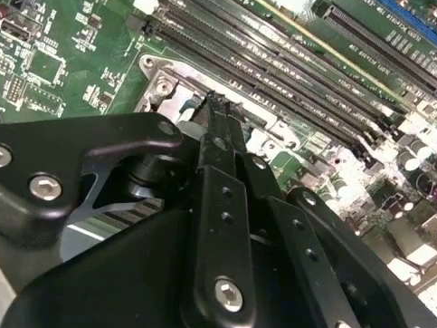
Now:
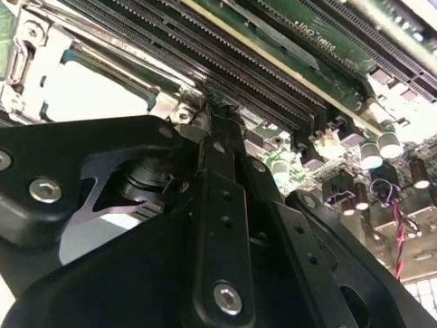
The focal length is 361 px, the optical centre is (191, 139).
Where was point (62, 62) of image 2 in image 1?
[182, 110]
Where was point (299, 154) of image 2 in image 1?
[362, 163]
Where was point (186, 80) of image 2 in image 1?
[275, 115]
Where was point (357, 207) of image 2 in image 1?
[405, 208]
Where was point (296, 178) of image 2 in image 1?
[351, 194]
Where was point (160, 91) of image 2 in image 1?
[254, 127]
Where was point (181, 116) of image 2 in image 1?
[270, 147]
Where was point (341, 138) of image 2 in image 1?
[397, 140]
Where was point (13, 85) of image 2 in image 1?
hidden
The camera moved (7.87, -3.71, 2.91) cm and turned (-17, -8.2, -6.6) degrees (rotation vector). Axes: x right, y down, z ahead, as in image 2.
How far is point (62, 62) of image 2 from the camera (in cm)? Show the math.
Same point in image 1: (182, 110)
Lens distortion: small
With the camera's turn undone = (182, 110) rotated by (17, 8.2, 6.6) degrees = (246, -2)
Shift in x = 246 - 62 = 184 px
Pixels from centre = 246 - 191 = 55 px
Depth = (focal length * move right - pixels from centre * move ahead) / shift = (361 * 7.87 - 55 * 2.91) / 184 = (2841.07 - 160.05) / 184 = 2681.02 / 184 = 14.6 cm
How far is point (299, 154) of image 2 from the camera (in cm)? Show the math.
Same point in image 1: (362, 163)
Lens distortion: small
With the camera's turn undone = (362, 163) rotated by (17, 8.2, 6.6) degrees = (436, 77)
Shift in x = 436 - 299 = 137 px
Pixels from centre = 436 - 191 = 245 px
Depth = (focal length * move right - pixels from centre * move ahead) / shift = (361 * 7.87 - 245 * 2.91) / 137 = (2841.07 - 712.95) / 137 = 2128.12 / 137 = 15.5 cm
